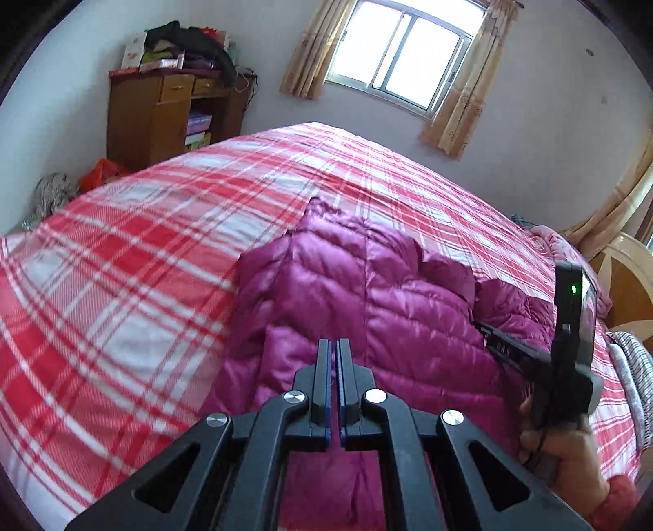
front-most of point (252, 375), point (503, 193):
point (252, 375)
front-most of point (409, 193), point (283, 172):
point (283, 172)
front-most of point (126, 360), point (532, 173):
point (126, 360)
